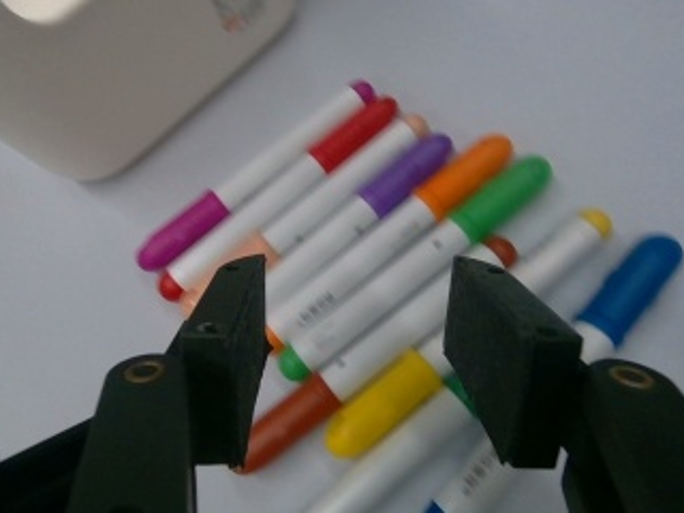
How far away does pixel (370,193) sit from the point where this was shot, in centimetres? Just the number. 20.0
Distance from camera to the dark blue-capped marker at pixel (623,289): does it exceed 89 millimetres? Yes
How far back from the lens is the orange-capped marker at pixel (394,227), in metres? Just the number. 0.194
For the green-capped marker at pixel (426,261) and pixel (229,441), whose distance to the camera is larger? green-capped marker at pixel (426,261)
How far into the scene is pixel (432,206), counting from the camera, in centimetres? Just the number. 19.4
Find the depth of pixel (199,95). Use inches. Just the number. 9.2
